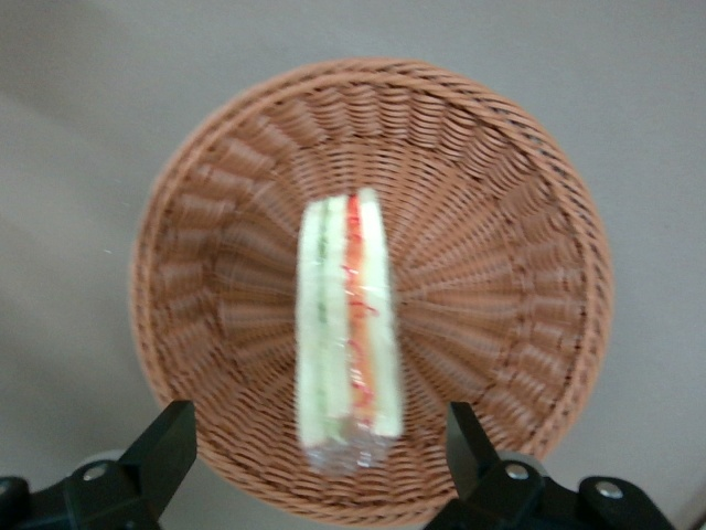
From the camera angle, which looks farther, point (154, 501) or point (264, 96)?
point (264, 96)

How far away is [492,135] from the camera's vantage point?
24.6cm

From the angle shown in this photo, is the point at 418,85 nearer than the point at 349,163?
Yes

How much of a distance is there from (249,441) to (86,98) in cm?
26.7

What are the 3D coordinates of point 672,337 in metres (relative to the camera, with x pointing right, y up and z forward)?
(0.230, -0.048, 0.309)

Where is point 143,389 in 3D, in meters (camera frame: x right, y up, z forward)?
(-0.166, -0.093, 0.333)

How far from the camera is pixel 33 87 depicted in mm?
300

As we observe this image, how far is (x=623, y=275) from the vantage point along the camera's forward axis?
0.995 ft

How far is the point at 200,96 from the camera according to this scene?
297 millimetres

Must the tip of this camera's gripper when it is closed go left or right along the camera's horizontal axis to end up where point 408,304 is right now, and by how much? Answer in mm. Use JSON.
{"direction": "right", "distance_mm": 49}

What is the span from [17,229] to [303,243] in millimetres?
232

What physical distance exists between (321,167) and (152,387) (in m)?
0.182

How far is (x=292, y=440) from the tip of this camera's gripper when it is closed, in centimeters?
16.8

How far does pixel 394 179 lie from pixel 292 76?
0.300 ft

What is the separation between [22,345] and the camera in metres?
0.332

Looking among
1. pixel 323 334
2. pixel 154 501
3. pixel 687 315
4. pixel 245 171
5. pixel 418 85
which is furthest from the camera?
pixel 687 315

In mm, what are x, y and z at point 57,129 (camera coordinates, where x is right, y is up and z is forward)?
(-214, 101, 305)

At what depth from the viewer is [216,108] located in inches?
11.70

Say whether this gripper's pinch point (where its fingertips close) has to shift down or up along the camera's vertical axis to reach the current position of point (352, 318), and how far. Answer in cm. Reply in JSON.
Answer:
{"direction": "up", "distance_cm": 2.8}

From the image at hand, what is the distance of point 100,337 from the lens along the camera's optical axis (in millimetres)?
328

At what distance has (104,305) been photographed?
0.324 meters

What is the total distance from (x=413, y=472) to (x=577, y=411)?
11.6 cm

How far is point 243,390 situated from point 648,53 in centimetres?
36.1

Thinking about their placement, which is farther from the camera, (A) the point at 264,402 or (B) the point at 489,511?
(A) the point at 264,402

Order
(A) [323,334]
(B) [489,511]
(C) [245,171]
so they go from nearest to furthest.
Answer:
1. (B) [489,511]
2. (A) [323,334]
3. (C) [245,171]

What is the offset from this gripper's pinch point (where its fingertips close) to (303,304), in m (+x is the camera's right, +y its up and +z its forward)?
(-0.016, 0.035, 0.065)

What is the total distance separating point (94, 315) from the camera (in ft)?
1.069
